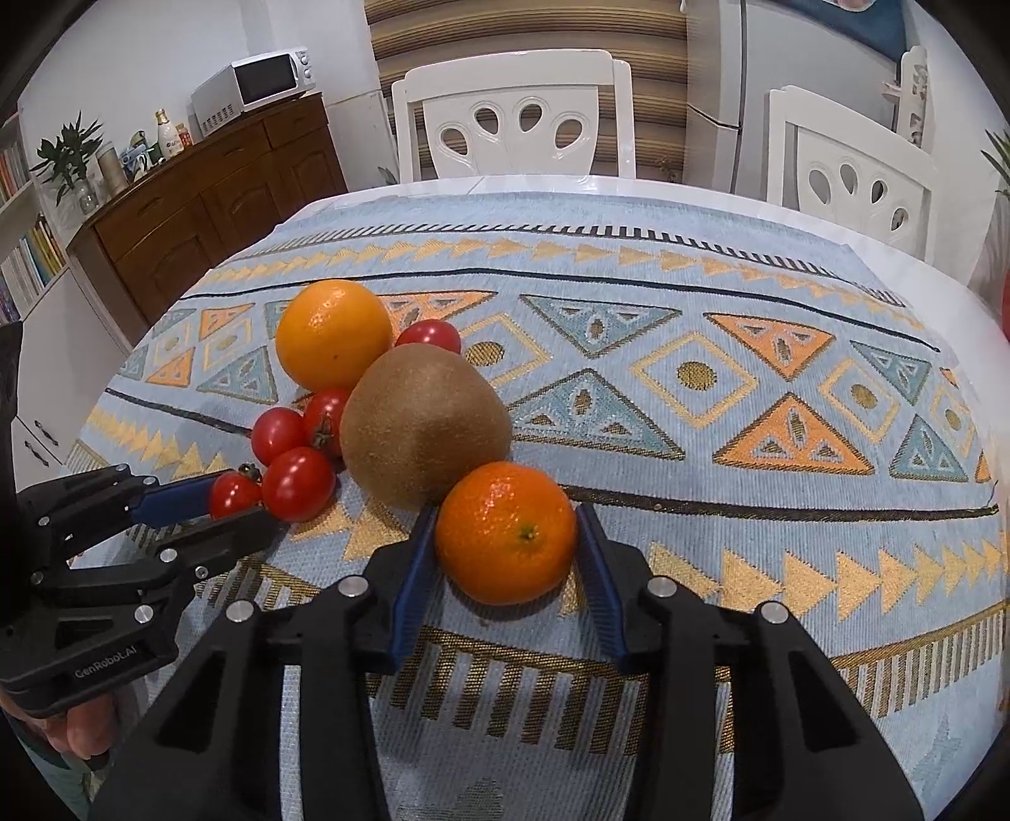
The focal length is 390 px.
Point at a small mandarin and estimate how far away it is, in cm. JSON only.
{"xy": [507, 531], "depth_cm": 9.8}
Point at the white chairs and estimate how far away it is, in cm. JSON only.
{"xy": [514, 120], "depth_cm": 45.7}
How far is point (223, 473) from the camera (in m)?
0.14
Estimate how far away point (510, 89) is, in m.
0.42
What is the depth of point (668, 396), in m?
0.16
